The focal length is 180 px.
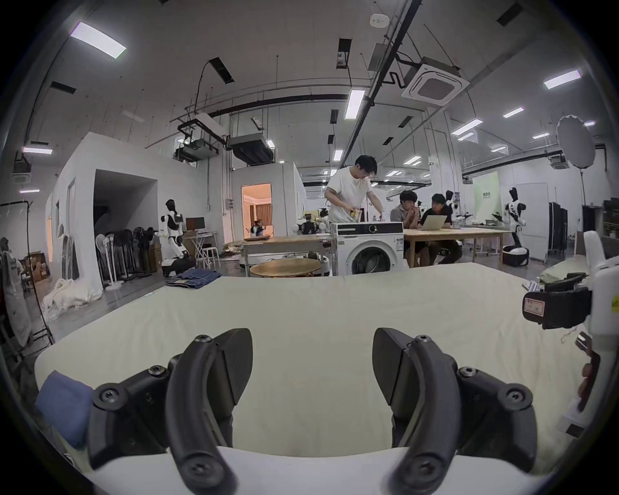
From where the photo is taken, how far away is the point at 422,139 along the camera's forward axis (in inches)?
223.62

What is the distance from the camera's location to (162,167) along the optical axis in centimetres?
353.6

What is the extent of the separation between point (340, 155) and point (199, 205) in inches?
216.60

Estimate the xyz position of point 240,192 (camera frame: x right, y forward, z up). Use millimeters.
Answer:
(-2469, 6106, 1988)

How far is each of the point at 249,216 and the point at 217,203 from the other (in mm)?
1370

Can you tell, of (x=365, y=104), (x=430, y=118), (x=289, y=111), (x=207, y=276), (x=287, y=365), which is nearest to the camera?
(x=287, y=365)

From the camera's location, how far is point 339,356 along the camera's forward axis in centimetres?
35.3

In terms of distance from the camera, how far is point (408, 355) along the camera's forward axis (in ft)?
0.246

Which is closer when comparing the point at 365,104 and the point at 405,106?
the point at 365,104

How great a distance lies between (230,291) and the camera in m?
0.787

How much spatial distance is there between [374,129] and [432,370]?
30.377ft

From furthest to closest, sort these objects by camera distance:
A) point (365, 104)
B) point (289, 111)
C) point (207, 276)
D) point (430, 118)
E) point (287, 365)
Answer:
point (289, 111)
point (430, 118)
point (365, 104)
point (207, 276)
point (287, 365)

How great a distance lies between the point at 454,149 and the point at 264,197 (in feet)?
24.511

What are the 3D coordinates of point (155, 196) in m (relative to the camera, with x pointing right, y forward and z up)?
(-3.927, 3.484, 1.324)

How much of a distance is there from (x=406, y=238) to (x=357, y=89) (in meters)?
3.090

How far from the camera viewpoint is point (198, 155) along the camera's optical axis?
15.550 feet

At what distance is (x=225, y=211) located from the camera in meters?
5.701

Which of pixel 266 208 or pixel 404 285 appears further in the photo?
pixel 266 208

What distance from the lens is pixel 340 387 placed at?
26.5 centimetres

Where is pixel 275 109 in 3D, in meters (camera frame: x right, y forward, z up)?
(-1.207, 5.249, 4.924)

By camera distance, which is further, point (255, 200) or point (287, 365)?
point (255, 200)

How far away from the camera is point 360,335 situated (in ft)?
1.397

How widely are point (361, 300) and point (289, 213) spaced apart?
5.874 meters
